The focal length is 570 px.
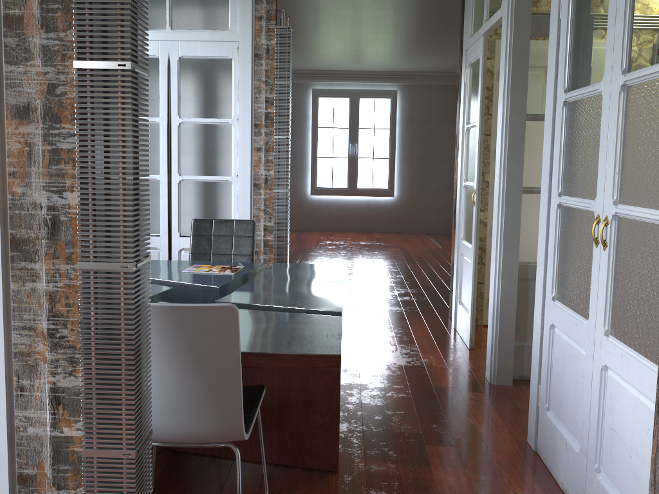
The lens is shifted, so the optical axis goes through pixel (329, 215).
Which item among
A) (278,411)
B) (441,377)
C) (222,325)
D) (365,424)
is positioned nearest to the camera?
(222,325)

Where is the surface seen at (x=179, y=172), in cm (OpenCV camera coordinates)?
(-114, -32, 431)

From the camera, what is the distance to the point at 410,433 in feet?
9.11

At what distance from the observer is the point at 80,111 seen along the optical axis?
1120 millimetres

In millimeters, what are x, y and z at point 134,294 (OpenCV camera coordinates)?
(-396, 162, 1159)

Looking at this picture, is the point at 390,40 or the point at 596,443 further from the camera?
the point at 390,40

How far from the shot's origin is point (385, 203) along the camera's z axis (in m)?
10.8

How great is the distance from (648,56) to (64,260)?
173 centimetres

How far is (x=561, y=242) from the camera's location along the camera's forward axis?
2.41m

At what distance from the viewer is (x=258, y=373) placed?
8.00 ft

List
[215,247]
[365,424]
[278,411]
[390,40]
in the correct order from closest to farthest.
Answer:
[278,411], [365,424], [215,247], [390,40]

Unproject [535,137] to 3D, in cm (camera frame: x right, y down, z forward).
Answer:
(122, -46, 338)

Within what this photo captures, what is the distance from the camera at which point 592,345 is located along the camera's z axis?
2056 mm

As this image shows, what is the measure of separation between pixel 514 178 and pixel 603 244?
1.36 metres

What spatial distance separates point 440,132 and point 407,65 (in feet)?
4.98

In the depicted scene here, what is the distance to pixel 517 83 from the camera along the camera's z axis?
3.24 meters

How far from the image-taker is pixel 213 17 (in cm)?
454

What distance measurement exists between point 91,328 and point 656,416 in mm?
1154

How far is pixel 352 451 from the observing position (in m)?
2.59

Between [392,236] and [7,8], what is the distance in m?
9.39

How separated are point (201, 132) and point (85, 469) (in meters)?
3.68

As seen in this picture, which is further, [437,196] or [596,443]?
[437,196]
